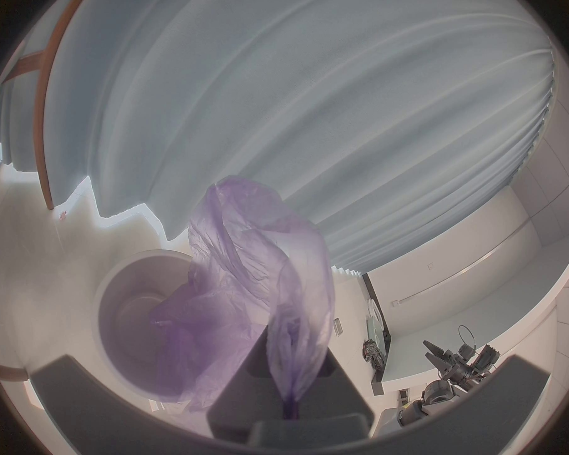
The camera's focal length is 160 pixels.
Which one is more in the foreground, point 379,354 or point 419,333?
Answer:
Point 379,354.
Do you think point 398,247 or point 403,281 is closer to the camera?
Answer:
Point 398,247.
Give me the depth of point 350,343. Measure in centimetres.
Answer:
About 96.0 centimetres.
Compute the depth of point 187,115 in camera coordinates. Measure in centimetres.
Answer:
About 23.6 centimetres.
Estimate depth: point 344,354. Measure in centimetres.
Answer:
About 83.7 centimetres.
